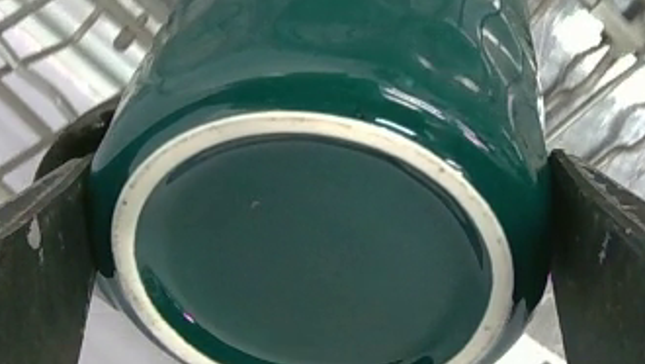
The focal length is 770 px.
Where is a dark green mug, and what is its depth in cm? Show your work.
Position in the image: (321, 186)
Edge pixels: (104, 142), (542, 142)
Size in pixels = 542 − 104 = 438 px
True size ≈ 7.2 cm
Depth = focal length × true size ÷ size in pixels = 770 × 7.2 ÷ 438 = 12.7 cm
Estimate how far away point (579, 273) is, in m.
0.124
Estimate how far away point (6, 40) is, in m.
0.294
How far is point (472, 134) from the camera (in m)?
0.115
